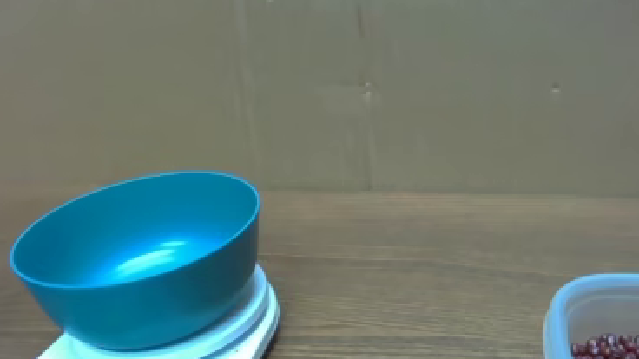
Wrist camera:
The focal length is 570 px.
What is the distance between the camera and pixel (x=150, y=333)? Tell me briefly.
Its depth is about 336mm.
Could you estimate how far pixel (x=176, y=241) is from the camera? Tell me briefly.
Around 467mm.
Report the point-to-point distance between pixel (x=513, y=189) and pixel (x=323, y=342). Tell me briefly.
Somewhere around 306mm.
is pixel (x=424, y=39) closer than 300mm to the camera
no
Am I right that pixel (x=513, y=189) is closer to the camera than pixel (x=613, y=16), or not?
no
